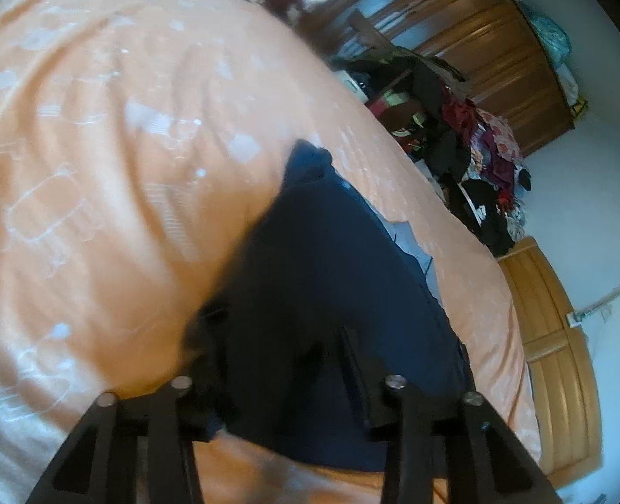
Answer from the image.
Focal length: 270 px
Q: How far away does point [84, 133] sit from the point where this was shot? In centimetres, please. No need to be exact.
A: 8 centimetres
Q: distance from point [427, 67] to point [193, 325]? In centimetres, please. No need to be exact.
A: 160 centimetres
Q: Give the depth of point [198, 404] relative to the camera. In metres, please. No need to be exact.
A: 0.07 metres
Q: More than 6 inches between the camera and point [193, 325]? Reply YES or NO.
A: NO
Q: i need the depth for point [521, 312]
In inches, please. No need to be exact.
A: 42 inches
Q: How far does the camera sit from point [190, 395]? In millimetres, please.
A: 65 millimetres
